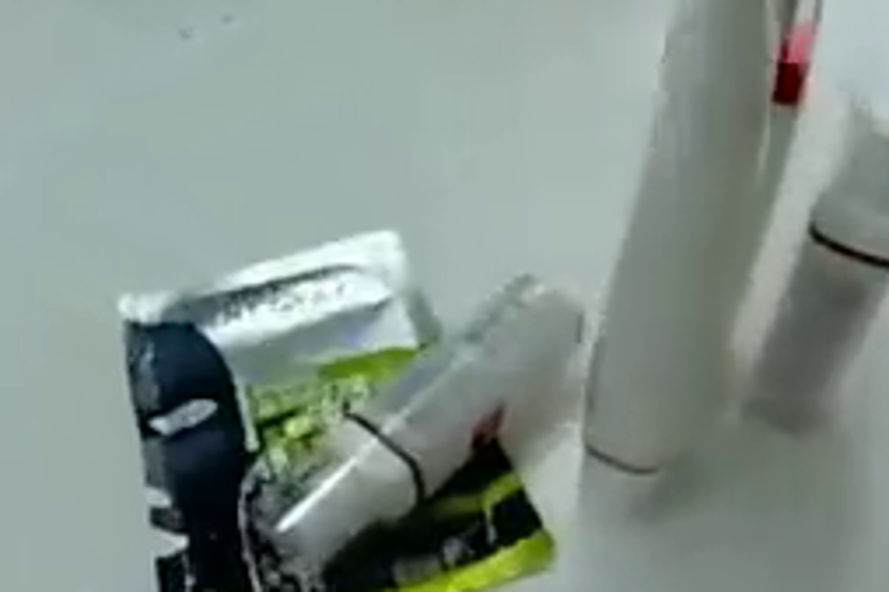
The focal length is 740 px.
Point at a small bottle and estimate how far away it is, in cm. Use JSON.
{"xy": [397, 446], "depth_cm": 20.5}
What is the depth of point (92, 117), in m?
0.40
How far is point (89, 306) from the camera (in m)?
0.29
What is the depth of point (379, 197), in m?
0.34
